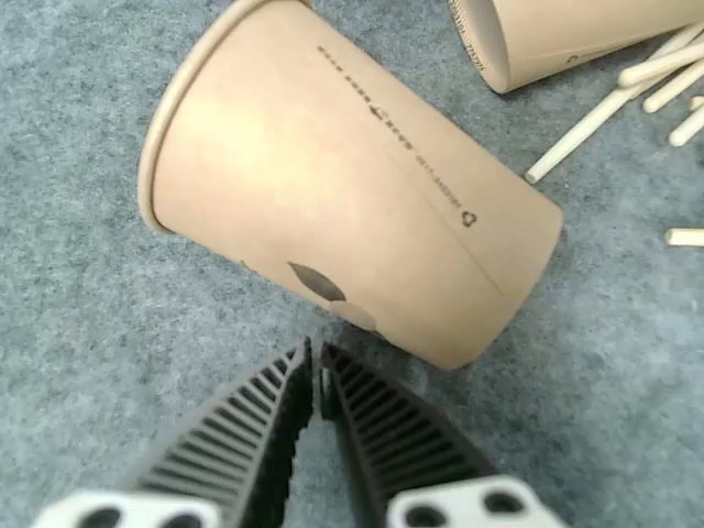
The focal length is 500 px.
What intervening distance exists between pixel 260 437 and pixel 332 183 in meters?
0.051

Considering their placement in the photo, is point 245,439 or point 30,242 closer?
point 245,439

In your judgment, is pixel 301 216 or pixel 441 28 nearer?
pixel 301 216

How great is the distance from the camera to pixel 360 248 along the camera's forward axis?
0.105m

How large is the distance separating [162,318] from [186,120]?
0.063m

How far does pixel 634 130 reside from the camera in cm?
14.7

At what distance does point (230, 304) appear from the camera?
0.142 meters

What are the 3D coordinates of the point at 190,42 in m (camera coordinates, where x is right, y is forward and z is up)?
(-0.046, 0.156, 0.067)

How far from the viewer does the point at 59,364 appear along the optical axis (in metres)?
0.140

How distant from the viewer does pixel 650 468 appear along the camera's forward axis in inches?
5.44

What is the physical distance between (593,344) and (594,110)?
6.8 cm

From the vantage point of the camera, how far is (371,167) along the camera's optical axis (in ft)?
0.335

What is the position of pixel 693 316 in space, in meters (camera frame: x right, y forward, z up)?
(0.100, 0.142, -0.016)

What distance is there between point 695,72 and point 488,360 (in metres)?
0.102

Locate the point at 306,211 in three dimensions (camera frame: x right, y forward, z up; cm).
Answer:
(-0.7, 10.4, 1.0)

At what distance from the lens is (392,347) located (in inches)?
5.57

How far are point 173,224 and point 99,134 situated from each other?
54 mm

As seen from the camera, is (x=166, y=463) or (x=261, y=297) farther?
(x=261, y=297)

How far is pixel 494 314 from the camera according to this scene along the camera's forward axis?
0.348ft

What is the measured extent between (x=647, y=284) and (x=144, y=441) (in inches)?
5.82

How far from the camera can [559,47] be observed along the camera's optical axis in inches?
5.20
